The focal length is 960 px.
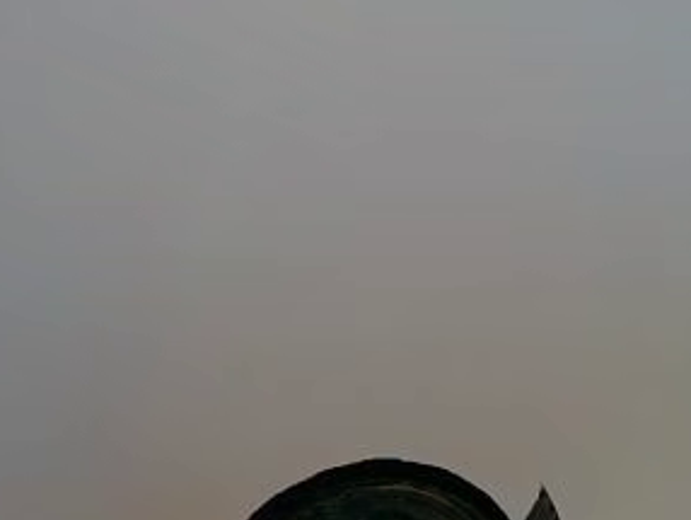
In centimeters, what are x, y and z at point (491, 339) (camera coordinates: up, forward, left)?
(-3.8, 44.7, -6.9)

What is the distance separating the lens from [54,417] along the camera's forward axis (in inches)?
20.54

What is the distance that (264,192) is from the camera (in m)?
0.460

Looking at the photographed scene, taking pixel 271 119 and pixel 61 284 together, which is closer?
pixel 271 119

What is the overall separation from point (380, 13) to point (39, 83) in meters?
0.177

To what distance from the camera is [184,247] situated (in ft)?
1.568

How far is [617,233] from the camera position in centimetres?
42.1

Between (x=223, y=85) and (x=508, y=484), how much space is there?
236 millimetres

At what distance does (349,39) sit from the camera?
433 millimetres

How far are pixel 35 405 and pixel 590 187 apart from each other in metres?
0.318

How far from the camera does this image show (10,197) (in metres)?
0.497

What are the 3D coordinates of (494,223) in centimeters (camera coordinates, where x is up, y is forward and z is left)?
(1.6, 43.4, -6.8)

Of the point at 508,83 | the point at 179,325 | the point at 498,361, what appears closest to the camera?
the point at 508,83

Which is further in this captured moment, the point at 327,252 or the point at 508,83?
the point at 327,252

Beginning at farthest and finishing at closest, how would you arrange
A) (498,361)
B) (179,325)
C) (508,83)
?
1. (179,325)
2. (498,361)
3. (508,83)

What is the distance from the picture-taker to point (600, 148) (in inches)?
16.32

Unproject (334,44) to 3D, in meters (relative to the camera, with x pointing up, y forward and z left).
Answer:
(0.097, 0.435, 0.005)

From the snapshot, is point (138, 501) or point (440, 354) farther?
point (138, 501)

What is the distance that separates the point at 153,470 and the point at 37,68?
21.8cm

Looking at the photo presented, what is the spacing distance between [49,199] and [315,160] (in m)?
0.145

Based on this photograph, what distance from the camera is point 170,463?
0.509 metres

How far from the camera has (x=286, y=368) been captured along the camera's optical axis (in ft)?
1.570

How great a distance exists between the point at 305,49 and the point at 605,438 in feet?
0.749
